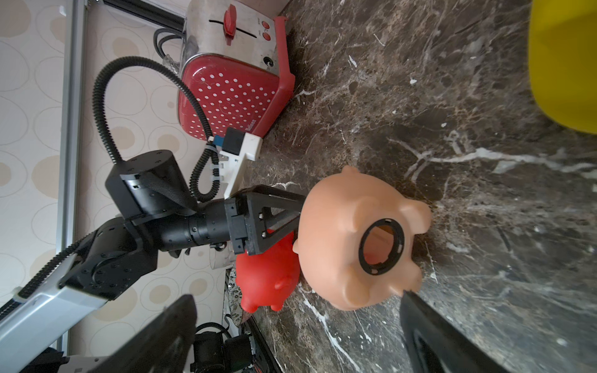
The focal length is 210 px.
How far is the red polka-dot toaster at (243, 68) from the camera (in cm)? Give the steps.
Physical span ≈ 18.3 cm
Opposite edges: (181, 67), (289, 69)
Span in the image = √((289 − 181)² + (69 − 67)²) = 108 px
Depth = focal length × physical span ÷ span in the image = 210 × 18.3 ÷ 108 = 35.6 cm
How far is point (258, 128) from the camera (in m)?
0.480
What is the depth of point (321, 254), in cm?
15.5
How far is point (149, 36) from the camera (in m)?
0.594
